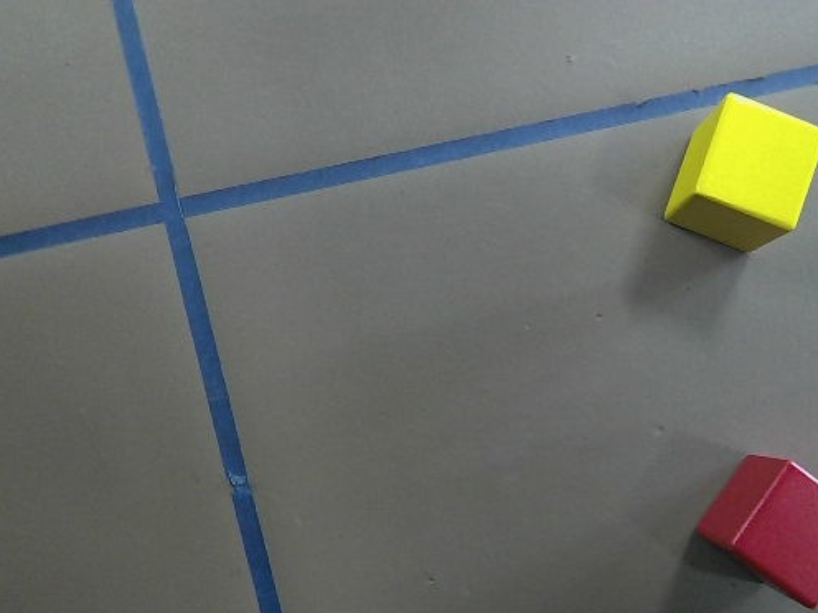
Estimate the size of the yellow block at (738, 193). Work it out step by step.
Real span ≈ 6.3 cm
Edge pixels: (721, 240), (771, 108)
Span in pixels = sqrt((771 - 721)^2 + (240 - 108)^2) = 141 px
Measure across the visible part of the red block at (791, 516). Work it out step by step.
Real span ≈ 4.9 cm
Edge pixels: (754, 569), (817, 480)
Span in pixels = sqrt((817 - 754)^2 + (569 - 480)^2) = 109 px
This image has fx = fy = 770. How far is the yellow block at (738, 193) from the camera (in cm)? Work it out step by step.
Depth = focal length * real span / span in pixels = 770 * 6.3 / 141 = 34.4 cm
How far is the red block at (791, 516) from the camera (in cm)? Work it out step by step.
Depth = focal length * real span / span in pixels = 770 * 4.9 / 109 = 34.6 cm
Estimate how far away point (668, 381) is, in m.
0.386
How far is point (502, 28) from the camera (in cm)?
38.1
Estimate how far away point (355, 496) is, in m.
0.371
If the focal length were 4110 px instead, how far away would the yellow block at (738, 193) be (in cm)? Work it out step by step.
Depth = focal length * real span / span in pixels = 4110 * 6.3 / 141 = 183.6 cm
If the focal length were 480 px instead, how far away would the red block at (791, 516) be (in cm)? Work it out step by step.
Depth = focal length * real span / span in pixels = 480 * 4.9 / 109 = 21.6 cm
